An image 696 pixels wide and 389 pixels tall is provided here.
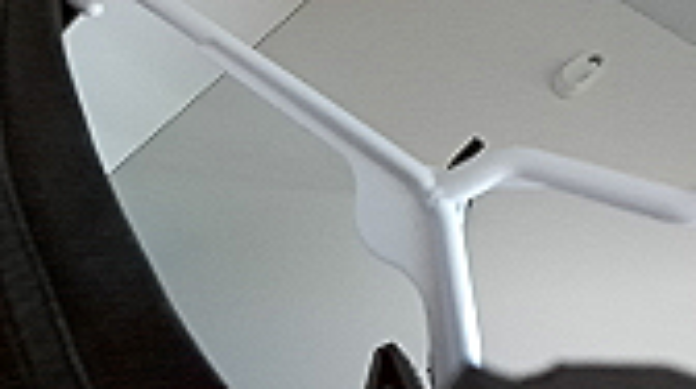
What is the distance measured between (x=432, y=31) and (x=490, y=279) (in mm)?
208

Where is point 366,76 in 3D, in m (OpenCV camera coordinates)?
(0.019, -0.106, 0.306)

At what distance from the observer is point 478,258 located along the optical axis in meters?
0.271

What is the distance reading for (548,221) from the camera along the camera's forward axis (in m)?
0.274

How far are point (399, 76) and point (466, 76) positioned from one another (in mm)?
54

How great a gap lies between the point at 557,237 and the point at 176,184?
11.76 inches

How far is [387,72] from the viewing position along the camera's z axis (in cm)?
30.6

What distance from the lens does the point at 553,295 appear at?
263 mm

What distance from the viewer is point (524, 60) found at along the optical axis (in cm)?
30.5

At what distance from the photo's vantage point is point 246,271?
0.287m

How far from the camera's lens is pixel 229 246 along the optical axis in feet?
0.958

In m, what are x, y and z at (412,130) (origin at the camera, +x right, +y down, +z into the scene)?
(0.055, -0.059, 0.295)

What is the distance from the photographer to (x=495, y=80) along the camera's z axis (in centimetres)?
30.2

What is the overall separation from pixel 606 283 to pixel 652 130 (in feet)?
0.424

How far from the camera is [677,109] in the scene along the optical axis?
0.961 feet

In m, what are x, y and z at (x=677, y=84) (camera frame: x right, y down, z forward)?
(0.272, -0.098, 0.300)

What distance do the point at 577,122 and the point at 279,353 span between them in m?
0.292

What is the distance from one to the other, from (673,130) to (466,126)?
164 millimetres
